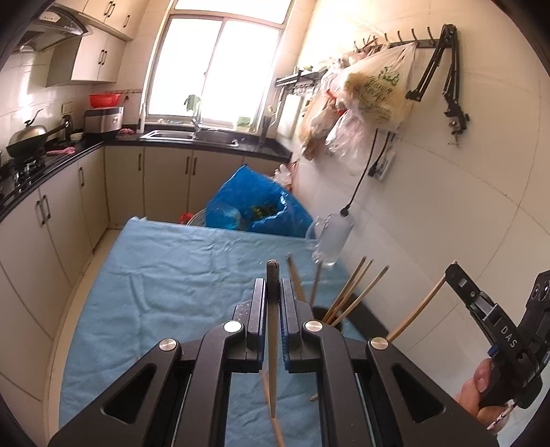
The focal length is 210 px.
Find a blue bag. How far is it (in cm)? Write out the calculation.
Position in the image: (230, 210)
Endpoints: (215, 195), (301, 205)
Apparent size = √((301 - 215)² + (205 - 195)²) = 87 px
True size ≈ 37.7 cm
Distance = focal length × true size / apparent size = 210 × 37.7 / 87 = 91.0 cm
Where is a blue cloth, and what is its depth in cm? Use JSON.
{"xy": [167, 280], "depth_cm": 43.1}
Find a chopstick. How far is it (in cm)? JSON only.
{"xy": [360, 298], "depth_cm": 32.9}
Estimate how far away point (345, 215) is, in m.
0.838
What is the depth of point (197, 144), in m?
1.311
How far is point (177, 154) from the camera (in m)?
1.303
